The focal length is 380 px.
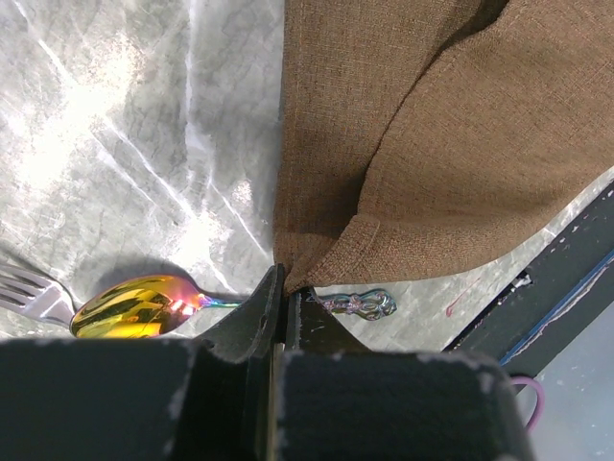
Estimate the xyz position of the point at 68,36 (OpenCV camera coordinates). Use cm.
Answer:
(-10.2, -8.5, 16.0)

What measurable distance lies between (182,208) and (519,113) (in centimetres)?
20.6

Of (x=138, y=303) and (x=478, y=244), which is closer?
(x=138, y=303)

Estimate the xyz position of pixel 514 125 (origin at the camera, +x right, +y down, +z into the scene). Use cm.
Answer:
(12.8, -6.6, 22.8)

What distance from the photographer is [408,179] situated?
0.743 feet

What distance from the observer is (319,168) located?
0.215m

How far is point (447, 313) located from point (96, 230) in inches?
10.16

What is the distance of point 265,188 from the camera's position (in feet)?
0.703

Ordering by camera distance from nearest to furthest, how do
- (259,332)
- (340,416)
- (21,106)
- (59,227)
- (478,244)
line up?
(340,416), (259,332), (21,106), (59,227), (478,244)

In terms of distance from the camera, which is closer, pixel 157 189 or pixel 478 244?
pixel 157 189

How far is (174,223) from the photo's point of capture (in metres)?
0.207

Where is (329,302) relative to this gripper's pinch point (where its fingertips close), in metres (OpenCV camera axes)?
(0.022, 0.030, 0.110)

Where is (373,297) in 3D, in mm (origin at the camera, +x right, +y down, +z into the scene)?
(49, 46, 270)

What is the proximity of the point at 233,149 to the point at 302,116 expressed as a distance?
41mm

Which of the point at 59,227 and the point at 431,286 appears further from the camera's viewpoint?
the point at 431,286

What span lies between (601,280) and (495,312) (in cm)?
11.2

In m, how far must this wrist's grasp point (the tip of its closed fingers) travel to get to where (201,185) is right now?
0.085

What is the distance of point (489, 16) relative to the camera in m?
0.200

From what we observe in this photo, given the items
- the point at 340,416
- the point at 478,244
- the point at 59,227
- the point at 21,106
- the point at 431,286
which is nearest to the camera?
the point at 340,416

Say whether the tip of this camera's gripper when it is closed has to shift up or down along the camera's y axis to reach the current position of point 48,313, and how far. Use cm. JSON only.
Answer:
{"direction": "down", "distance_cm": 2.7}

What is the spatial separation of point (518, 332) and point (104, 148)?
35.7 cm

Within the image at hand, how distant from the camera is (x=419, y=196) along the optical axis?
0.231 meters

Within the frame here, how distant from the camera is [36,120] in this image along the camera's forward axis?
0.169m

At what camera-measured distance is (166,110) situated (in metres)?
0.183

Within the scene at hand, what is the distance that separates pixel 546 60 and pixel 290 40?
0.144 m

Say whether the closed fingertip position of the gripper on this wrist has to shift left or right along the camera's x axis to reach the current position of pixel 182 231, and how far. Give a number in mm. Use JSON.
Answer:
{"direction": "left", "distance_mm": 63}

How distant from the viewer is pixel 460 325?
12.39 inches
